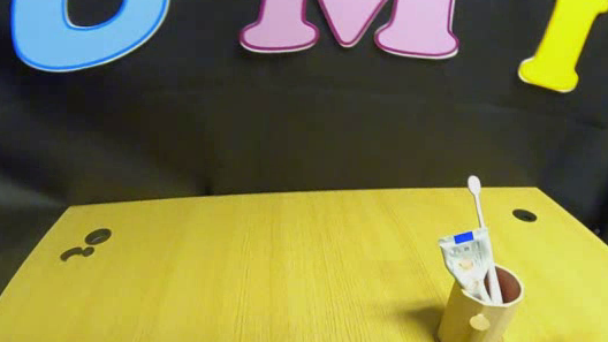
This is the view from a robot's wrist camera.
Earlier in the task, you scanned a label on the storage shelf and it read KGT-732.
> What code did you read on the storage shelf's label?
KGT-732
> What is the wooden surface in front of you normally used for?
It is normally used as a place to put things or work on.
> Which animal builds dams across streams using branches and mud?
The beaver
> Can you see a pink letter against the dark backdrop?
Yes, there is a pink letter on the dark backdrop.
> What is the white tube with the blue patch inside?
The cup on the table
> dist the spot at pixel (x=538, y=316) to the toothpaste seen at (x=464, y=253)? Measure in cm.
21.4 cm.
